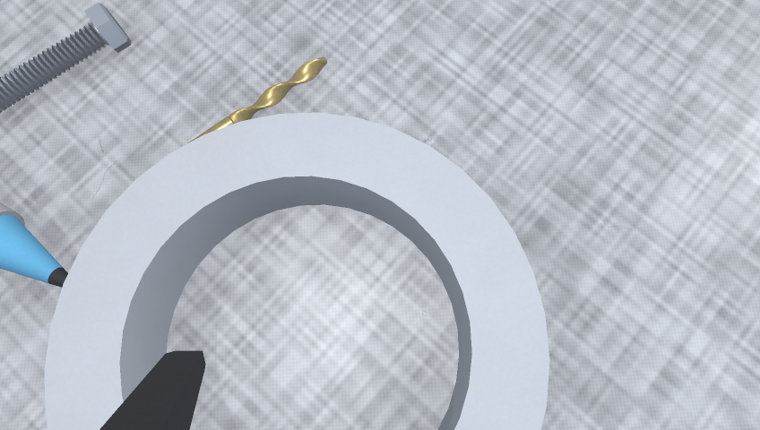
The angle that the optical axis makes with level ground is 75°.
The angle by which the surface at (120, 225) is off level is 0°.
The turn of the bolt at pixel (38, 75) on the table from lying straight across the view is 37°.
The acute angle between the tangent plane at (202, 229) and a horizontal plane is 90°.
